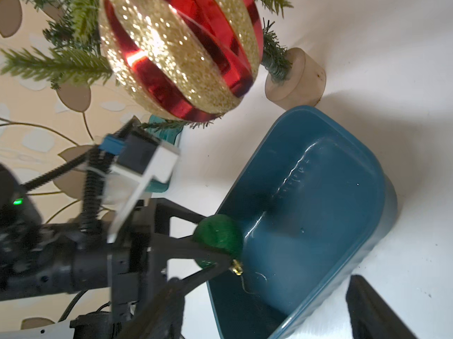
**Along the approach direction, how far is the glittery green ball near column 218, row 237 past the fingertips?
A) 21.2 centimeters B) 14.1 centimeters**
B

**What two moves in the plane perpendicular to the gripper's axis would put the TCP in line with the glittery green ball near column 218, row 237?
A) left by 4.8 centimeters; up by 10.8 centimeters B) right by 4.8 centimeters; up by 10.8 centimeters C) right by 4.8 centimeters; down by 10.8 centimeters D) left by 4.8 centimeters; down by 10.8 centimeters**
D

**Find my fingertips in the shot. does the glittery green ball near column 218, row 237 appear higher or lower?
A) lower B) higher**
B

